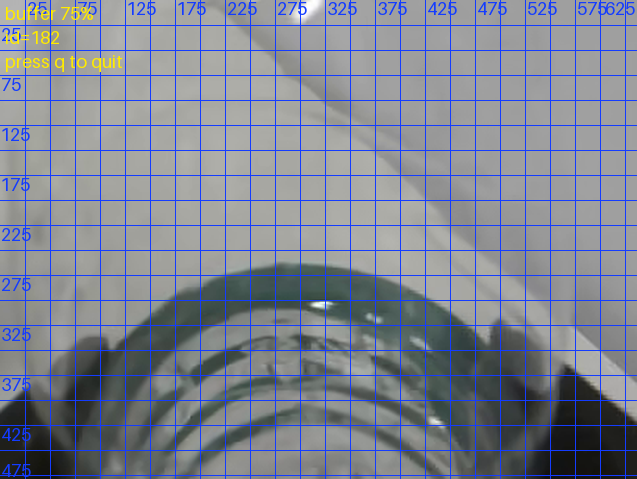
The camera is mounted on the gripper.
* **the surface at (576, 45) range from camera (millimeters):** 320
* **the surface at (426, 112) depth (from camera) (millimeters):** 357
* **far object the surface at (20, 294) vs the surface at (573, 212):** surface at (573, 212)
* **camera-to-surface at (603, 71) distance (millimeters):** 317
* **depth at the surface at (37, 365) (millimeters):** 258
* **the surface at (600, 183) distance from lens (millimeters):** 337
